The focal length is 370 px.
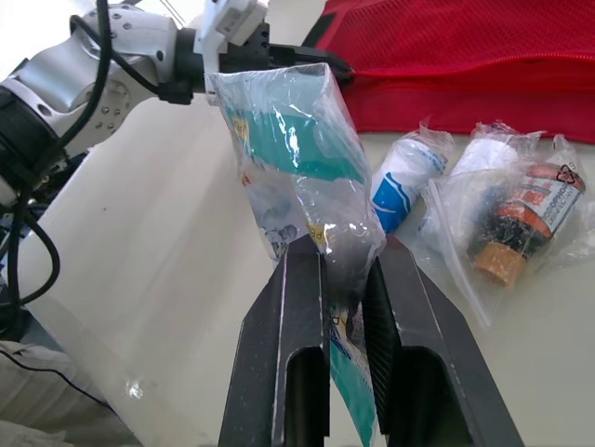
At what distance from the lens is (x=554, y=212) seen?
17.7cm

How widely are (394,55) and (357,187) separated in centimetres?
28.4

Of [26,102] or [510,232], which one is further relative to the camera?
[26,102]

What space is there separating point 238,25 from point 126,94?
0.348 feet

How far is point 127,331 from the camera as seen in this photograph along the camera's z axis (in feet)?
1.13

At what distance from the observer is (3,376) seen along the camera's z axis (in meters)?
0.65

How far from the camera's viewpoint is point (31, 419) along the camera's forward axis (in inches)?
26.57

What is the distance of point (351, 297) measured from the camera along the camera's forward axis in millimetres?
75

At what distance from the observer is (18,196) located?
0.27 meters

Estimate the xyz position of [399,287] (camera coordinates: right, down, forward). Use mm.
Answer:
(18, 12, 66)

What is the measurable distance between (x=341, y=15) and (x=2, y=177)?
0.36 meters

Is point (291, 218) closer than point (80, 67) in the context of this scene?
Yes

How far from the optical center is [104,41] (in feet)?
0.84

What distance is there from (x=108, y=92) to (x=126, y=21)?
2.20 inches

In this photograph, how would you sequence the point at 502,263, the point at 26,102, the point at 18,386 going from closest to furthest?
the point at 502,263 < the point at 26,102 < the point at 18,386

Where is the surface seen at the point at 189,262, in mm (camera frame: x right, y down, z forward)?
(-104, 37, 344)

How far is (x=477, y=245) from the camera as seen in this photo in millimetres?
189

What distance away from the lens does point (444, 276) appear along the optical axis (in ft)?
0.68

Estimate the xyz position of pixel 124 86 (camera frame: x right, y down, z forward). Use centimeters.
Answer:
(-13.8, -10.7, 28.4)

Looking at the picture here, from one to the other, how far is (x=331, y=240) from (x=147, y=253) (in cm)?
36.5

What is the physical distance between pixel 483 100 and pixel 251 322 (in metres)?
0.24

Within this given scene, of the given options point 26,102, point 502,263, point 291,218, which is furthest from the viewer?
point 26,102

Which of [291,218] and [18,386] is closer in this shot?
[291,218]
